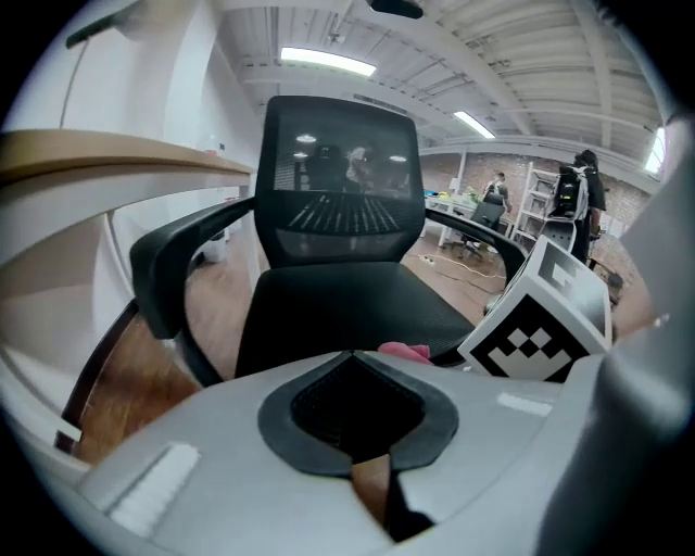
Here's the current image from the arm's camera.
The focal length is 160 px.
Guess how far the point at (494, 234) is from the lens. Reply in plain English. From the viewpoint of this photo, the point at (494, 234) is 27.8 cm away.
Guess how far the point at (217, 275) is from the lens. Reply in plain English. From the viewpoint of this photo, the point at (217, 275) is 116.6 cm away.
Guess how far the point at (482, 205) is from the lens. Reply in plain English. From the viewpoint of this photo, the point at (482, 205) is 215.8 cm away.
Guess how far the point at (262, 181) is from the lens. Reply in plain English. From the viewpoint of this photo, the point at (262, 181) is 33.1 cm away.
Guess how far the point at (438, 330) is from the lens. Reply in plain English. From the viewpoint of this photo, the point at (438, 330) is 32.2 cm away.
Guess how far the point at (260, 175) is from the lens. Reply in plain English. From the viewpoint of this photo, the point at (260, 175) is 32.7 cm away.
